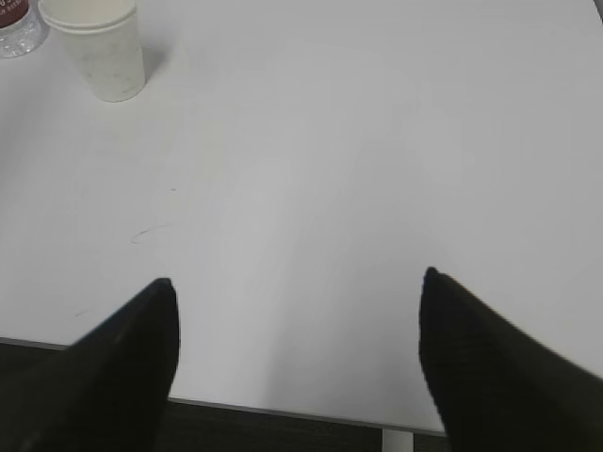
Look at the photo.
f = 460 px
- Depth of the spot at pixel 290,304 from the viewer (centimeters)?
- Roughly 35.2 cm.
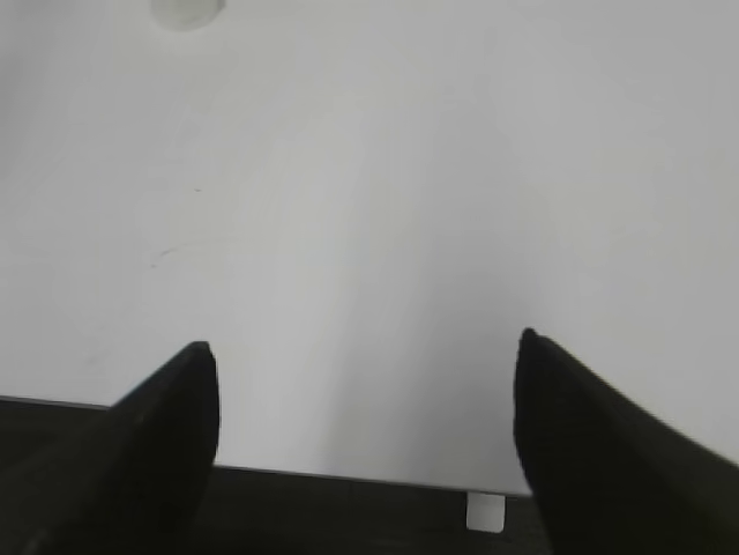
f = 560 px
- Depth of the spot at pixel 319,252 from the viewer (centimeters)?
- Roughly 37.3 cm.
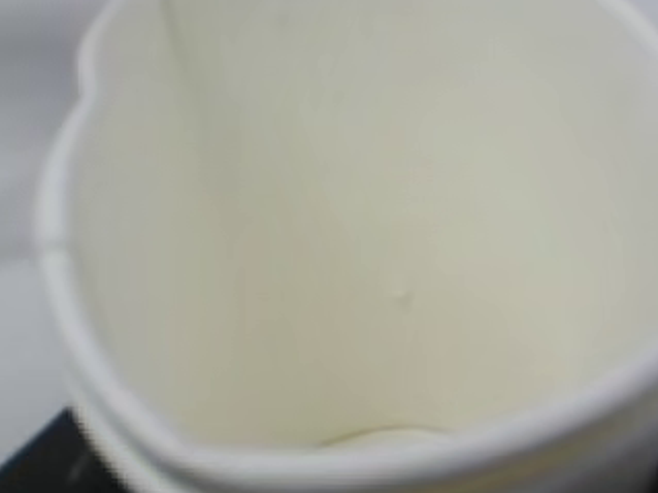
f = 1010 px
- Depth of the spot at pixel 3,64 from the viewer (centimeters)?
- Roughly 34.1 cm.
